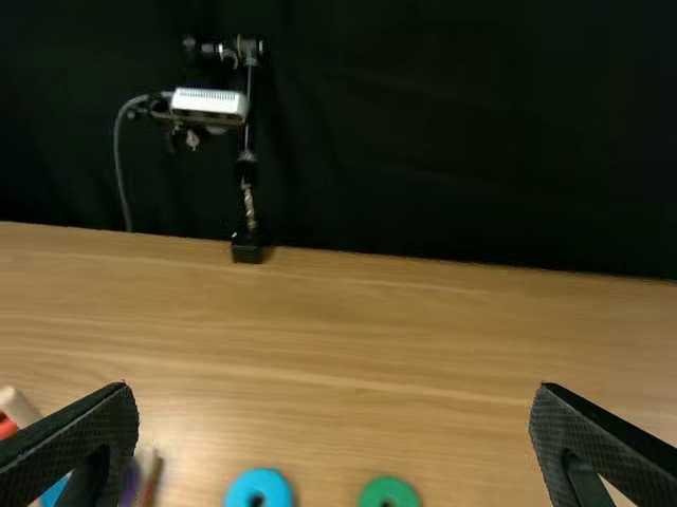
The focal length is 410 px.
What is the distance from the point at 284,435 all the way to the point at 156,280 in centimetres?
31.5

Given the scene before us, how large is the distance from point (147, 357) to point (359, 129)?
0.45 m

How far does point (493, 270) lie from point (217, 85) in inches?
20.07

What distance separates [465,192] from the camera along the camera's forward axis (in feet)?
2.20

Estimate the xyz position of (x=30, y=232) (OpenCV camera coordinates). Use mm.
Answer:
(-516, -39, 695)

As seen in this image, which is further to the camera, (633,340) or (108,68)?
(108,68)

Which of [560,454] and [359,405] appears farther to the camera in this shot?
[359,405]

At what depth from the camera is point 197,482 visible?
1.318 ft

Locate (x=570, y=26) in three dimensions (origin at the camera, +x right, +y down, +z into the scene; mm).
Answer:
(298, -285, 505)

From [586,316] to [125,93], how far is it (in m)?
0.77

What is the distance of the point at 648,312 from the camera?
0.57 m

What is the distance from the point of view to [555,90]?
552mm

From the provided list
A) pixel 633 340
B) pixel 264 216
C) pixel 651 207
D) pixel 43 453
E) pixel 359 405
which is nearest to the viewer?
pixel 43 453

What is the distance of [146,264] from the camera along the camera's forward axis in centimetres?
63.8

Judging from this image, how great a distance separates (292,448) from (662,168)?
2.068ft

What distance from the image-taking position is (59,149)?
0.74m

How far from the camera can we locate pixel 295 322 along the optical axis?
1.825 ft

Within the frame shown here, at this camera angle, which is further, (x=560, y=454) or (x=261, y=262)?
(x=261, y=262)

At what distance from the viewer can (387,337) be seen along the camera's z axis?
0.54 m

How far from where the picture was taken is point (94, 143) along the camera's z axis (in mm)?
717

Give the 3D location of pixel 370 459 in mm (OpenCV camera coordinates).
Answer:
(40, 211, 420)

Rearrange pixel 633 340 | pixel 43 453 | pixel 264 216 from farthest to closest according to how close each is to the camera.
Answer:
pixel 264 216 → pixel 633 340 → pixel 43 453

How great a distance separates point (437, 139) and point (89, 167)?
62.1 centimetres
